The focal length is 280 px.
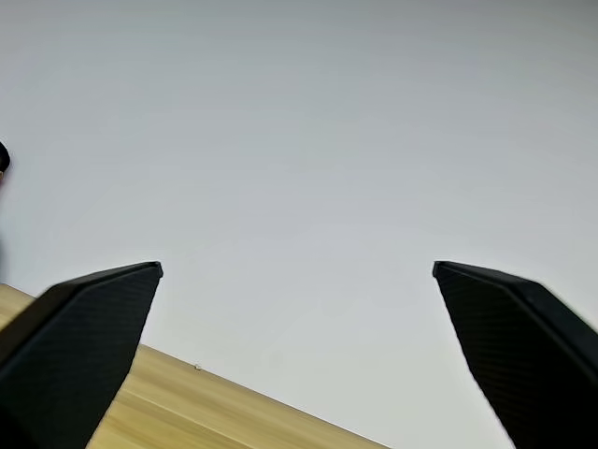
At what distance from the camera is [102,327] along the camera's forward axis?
0.222 ft

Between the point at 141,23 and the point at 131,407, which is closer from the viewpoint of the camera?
the point at 131,407

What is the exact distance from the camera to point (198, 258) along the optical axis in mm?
835

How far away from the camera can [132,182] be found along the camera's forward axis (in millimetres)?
890

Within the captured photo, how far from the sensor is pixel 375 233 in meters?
0.785

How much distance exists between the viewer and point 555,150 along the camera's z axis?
76.5 centimetres

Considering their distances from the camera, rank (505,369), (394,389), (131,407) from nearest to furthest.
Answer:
(505,369) < (131,407) < (394,389)

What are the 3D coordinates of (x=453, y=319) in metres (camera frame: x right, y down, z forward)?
(0.050, 0.025, 0.092)

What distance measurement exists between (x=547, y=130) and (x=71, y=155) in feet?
4.699

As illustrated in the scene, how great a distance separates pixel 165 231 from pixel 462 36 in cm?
105.6

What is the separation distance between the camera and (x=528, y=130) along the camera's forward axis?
30.74 inches

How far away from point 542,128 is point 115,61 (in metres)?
1.330

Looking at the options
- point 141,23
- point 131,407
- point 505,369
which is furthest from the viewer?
point 141,23

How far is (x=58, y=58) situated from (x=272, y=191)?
36.07 inches

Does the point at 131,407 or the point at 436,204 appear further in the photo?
the point at 436,204

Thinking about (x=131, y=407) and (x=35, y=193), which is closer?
(x=131, y=407)

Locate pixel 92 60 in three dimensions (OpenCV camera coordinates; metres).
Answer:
(-0.701, -0.620, 0.957)

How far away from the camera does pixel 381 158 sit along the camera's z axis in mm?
815

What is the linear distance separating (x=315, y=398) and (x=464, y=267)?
775mm

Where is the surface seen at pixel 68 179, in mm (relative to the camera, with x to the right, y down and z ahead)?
(-744, -205, 916)

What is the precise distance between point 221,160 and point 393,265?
1.936 ft

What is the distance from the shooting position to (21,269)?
911 millimetres

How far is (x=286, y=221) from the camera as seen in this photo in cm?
81.8
